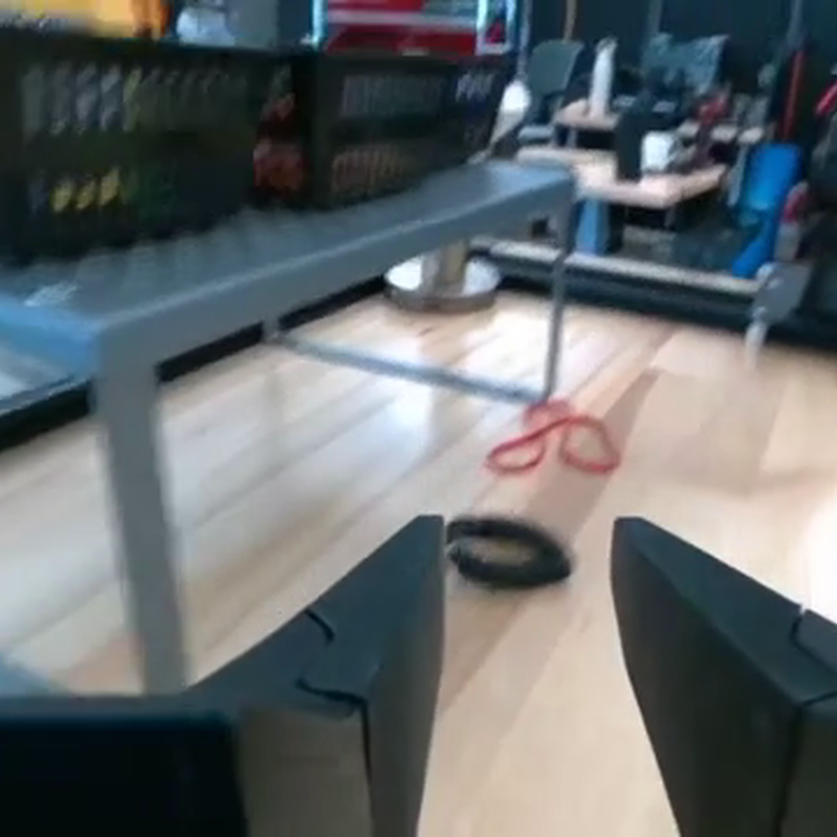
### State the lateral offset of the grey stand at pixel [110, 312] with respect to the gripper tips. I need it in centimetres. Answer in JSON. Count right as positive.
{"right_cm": -8.4}

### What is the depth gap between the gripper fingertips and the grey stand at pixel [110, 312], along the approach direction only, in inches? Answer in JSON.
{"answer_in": 2.3}

